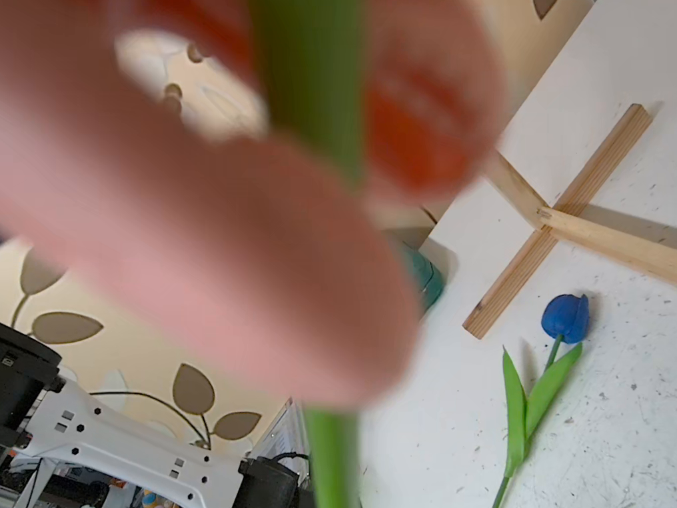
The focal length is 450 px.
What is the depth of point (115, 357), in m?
0.750
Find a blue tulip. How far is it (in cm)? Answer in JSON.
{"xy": [565, 316], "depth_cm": 38.7}
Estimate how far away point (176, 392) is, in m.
0.803
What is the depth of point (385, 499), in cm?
50.6
